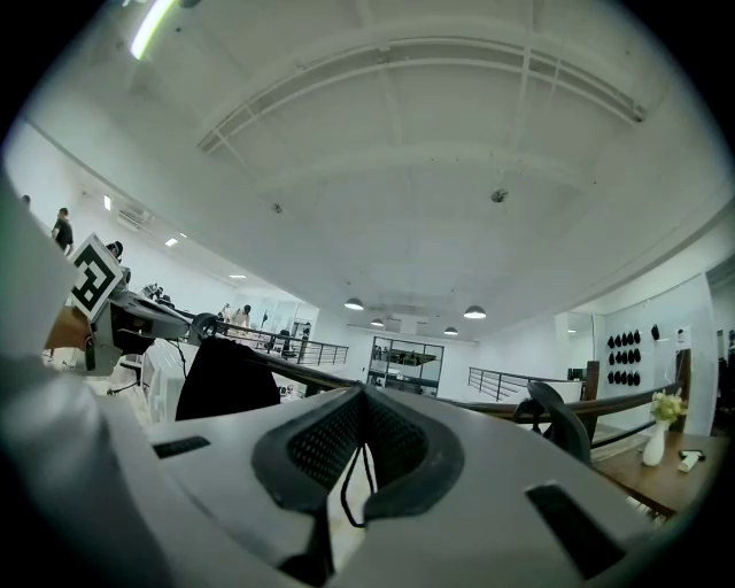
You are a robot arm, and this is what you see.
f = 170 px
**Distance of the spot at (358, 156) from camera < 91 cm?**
No.

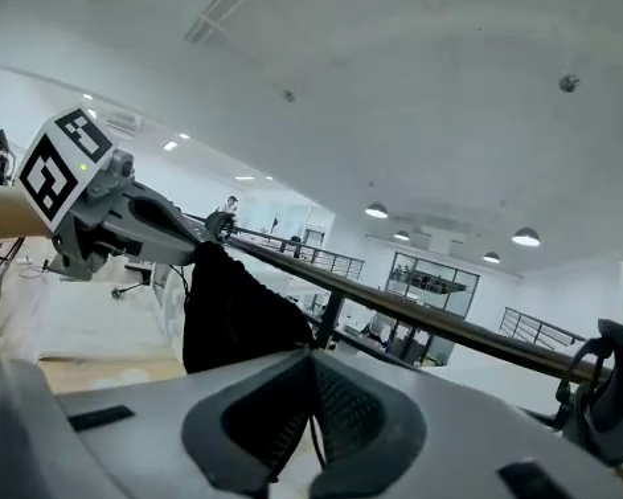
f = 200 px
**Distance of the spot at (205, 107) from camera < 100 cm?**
No.

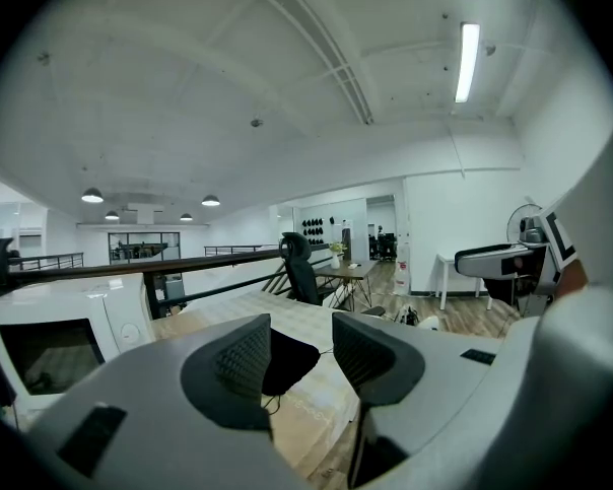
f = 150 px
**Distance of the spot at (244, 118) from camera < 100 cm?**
No.

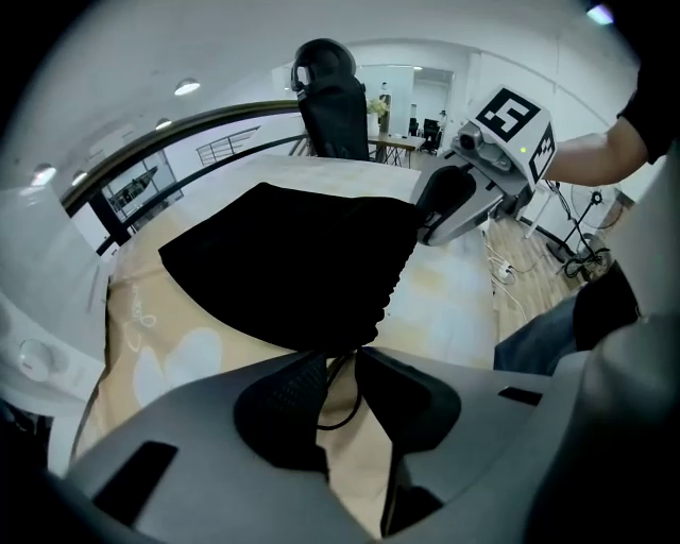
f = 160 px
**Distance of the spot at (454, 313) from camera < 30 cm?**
Yes.

